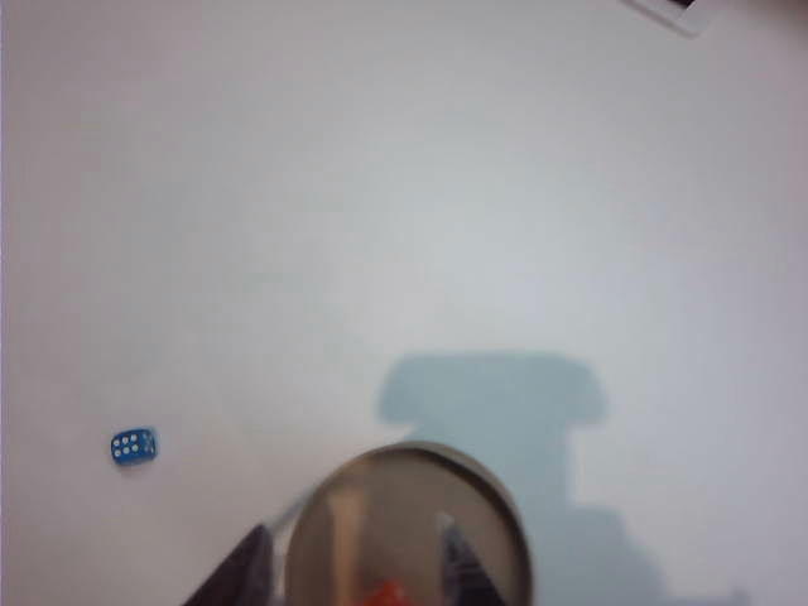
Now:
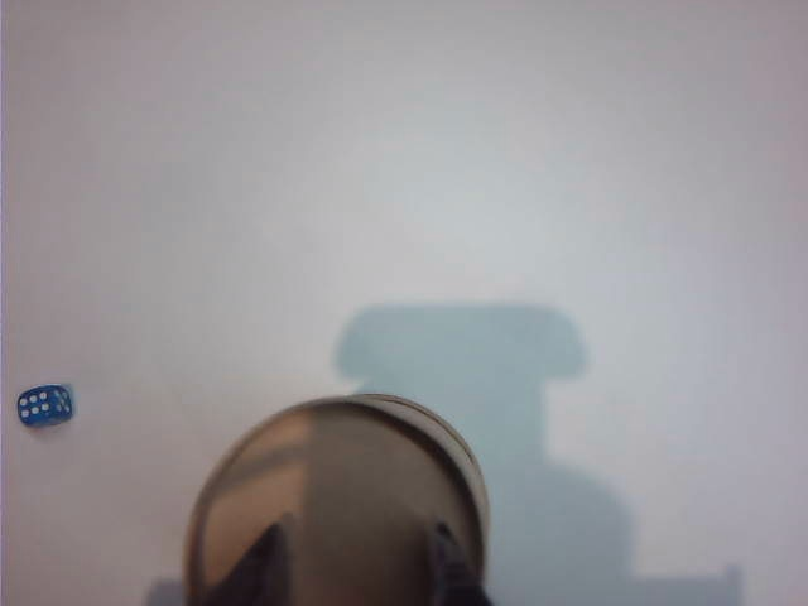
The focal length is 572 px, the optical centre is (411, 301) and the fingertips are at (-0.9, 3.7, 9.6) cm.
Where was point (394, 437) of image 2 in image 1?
[455, 480]
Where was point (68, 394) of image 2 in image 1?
[153, 436]
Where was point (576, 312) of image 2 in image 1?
[595, 364]
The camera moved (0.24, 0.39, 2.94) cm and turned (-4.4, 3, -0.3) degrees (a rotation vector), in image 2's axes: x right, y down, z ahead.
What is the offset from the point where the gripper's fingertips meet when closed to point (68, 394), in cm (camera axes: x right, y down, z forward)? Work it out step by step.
In image 1: (153, 436)
Lens distortion: small
Corrected for the turn = (153, 436) rotated by (4.4, -3, 0.3) degrees = (120, 392)
Shift in x = 120 - 68 = 52 px
Pixels from centre = 120 - 411 = -291 px
Depth = (focal length * move right - pixels from centre * move ahead) / shift = (572 * 0.24 - (-291) * 2.94) / 52 = (137.28 - (-855.54)) / 52 = 992.82 / 52 = 19.1 cm
Right of the camera: about -11.3 cm
Down from the camera: about 3.1 cm
Offset = (right, down, depth) - fingertips = (-11.3, 3.1, 19.1) - (-0.9, 3.7, 9.6) = (-10.4, -0.6, 9.5) cm
If I closed now, would that point be between the fingertips? no
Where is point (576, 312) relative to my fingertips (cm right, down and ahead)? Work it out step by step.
In image 1: (595, 364)
Lens distortion: small
Corrected for the turn = (595, 364) rotated by (4.4, -3, 0.3) degrees = (561, 320)
Shift in x = 561 - 576 = -15 px
Pixels from centre = 561 - 411 = 150 px
Depth = (focal length * move right - pixels from centre * move ahead) / shift = (572 * 0.24 - 150 * 2.94) / (-15) = (137.28 - 441) / (-15) = -303.72 / (-15) = 20.2 cm
Right of the camera = (x - centre x) * depth / focal length = (576 - 411) * 20.2 / 572 = 5.8 cm
Down from the camera = (y - centre y) * depth / focal length = (312 - 301) * 20.2 / 572 = 0.4 cm
Offset = (right, down, depth) - fingertips = (5.8, 0.4, 20.2) - (-0.9, 3.7, 9.6) = (6.7, -3.3, 10.6) cm
If I closed now, would that point be between the fingertips? no
